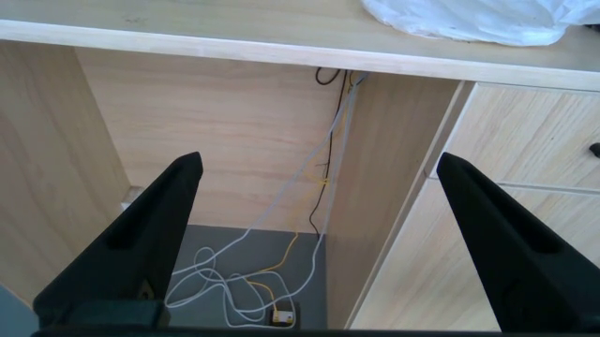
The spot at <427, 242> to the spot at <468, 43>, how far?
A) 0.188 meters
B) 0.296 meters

B

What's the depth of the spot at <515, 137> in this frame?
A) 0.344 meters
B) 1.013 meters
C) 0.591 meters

A

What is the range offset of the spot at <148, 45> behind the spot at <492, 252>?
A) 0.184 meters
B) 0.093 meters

A

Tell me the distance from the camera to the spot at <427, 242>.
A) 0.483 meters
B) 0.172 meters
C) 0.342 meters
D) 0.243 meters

A

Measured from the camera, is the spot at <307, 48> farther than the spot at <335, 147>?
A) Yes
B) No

B

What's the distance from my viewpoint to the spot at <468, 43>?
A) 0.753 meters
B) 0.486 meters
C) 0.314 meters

C

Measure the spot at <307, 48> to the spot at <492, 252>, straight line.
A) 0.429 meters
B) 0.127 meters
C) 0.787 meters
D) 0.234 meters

D

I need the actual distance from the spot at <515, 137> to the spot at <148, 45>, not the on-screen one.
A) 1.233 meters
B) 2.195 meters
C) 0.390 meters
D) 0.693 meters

C

